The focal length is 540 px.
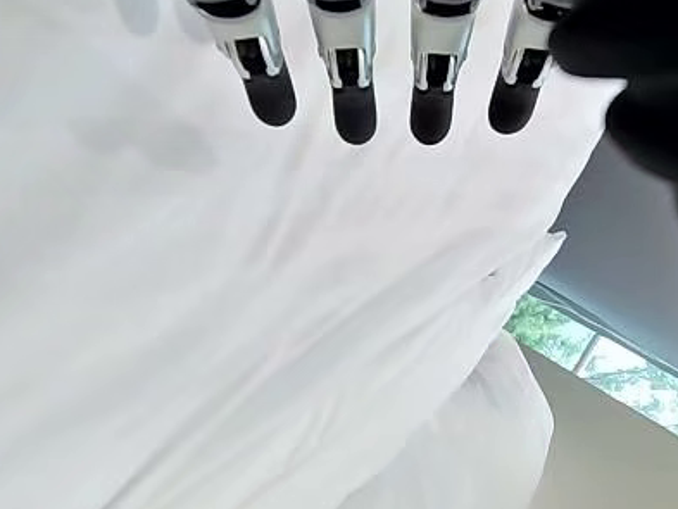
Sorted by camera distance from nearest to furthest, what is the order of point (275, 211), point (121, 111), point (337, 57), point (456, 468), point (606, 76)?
point (606, 76) → point (337, 57) → point (121, 111) → point (275, 211) → point (456, 468)

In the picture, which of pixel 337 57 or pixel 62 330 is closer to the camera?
pixel 337 57

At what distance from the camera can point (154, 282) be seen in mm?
218

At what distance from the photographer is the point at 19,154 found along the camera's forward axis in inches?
6.05

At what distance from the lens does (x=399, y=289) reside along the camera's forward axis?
17.40 inches

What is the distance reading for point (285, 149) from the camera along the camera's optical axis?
24.3 centimetres

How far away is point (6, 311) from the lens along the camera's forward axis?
0.571 ft

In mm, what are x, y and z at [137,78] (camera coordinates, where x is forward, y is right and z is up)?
(169, -61, 54)

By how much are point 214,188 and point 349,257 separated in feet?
0.460

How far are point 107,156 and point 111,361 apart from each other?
8.7cm

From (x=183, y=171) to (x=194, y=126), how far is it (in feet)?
0.058

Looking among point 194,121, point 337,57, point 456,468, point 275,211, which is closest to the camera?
point 337,57

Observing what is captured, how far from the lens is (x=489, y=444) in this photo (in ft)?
2.675

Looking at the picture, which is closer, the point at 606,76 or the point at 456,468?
the point at 606,76

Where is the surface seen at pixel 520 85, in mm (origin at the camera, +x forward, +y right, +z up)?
(152, 53, 50)

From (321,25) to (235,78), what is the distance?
0.085 meters

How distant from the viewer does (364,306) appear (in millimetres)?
411

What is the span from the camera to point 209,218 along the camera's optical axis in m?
0.226

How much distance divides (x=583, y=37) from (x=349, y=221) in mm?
262

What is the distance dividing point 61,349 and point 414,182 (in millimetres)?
239

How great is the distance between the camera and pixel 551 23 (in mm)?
125

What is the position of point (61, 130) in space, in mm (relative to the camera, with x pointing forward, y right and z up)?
(159, -77, 35)

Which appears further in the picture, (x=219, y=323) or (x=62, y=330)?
(x=219, y=323)
